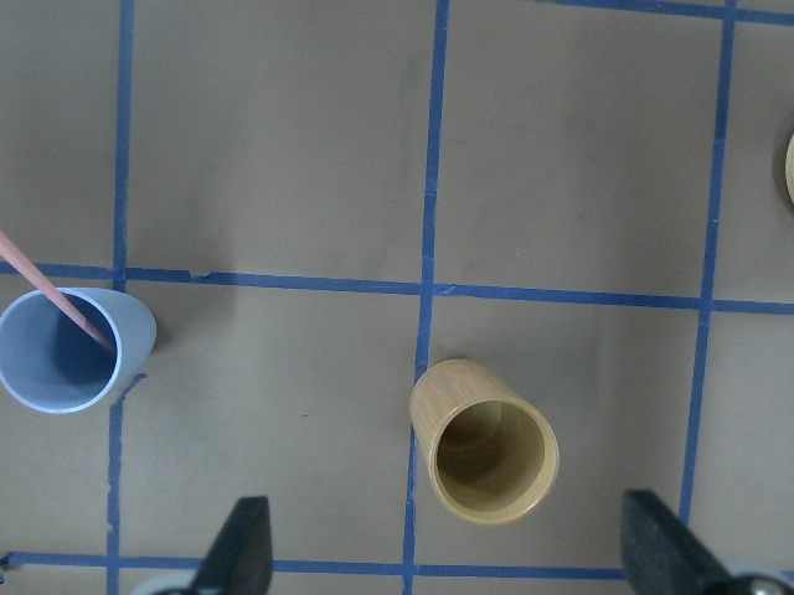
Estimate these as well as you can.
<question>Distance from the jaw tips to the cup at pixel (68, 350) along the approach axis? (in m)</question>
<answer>around 0.275m</answer>
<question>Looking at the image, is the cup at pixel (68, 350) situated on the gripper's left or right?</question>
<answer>left</answer>
